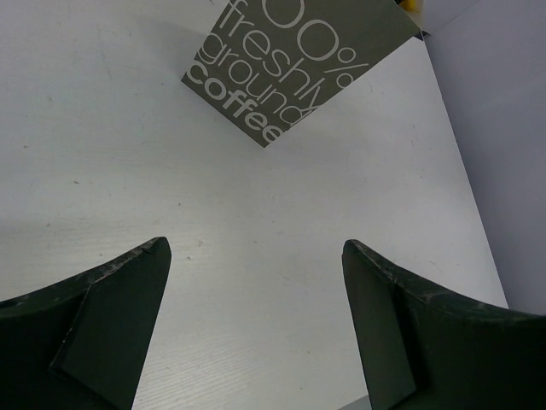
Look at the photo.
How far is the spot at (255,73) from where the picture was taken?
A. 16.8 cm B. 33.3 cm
B

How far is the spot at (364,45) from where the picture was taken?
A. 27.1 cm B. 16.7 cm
A

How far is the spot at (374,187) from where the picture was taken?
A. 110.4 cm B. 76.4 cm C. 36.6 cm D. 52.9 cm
D

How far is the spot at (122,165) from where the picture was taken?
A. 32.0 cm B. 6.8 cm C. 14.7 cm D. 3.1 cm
A

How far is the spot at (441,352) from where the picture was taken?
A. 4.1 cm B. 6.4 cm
B

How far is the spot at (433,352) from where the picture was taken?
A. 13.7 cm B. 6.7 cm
B

